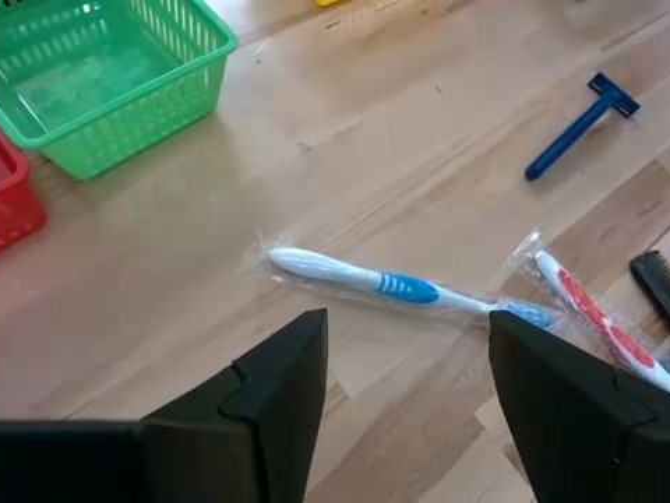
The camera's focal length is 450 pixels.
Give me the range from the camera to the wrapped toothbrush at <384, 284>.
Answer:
Roughly 242 millimetres.
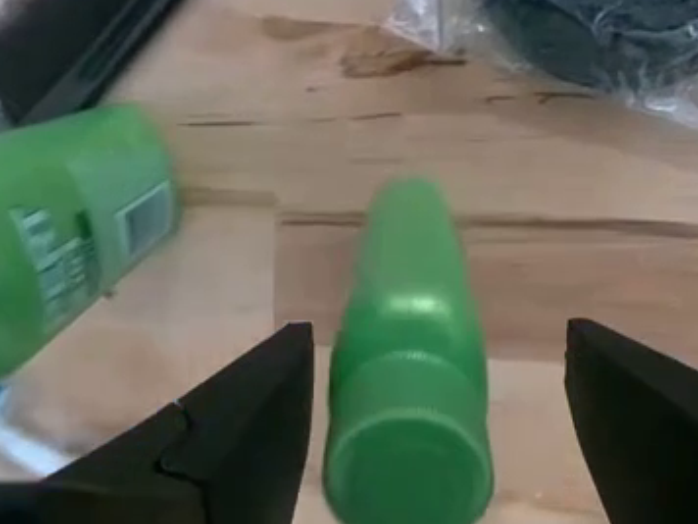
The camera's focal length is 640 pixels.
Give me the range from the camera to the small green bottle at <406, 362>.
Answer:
Roughly 88 millimetres.
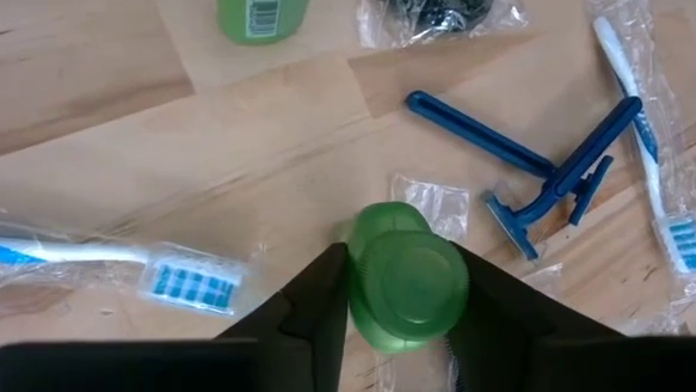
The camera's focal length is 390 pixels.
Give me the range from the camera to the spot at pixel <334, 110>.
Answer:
Roughly 179 millimetres.
